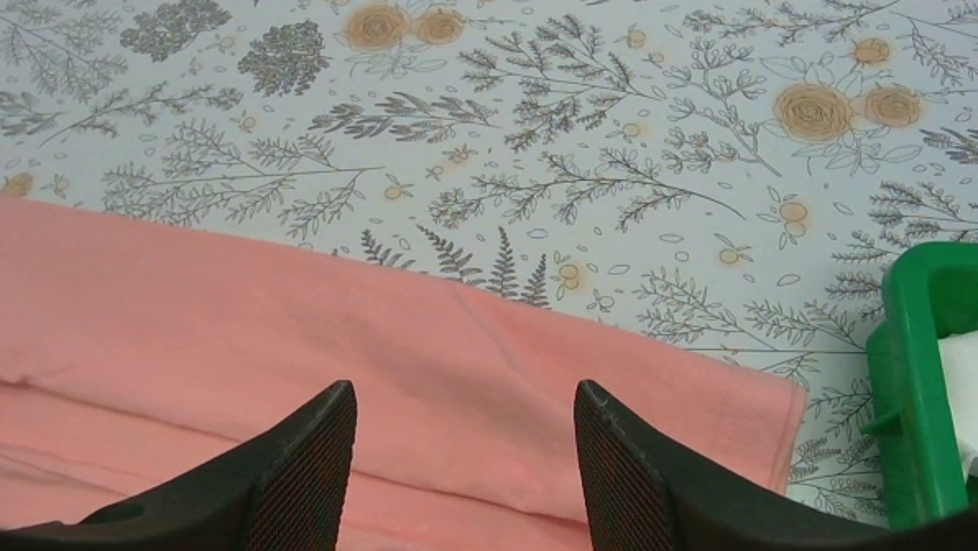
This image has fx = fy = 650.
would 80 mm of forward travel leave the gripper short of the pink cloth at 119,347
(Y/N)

Y

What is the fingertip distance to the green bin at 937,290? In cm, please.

20.8

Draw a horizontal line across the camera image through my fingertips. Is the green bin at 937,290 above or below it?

above

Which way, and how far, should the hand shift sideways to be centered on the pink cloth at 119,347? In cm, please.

left: 17.5

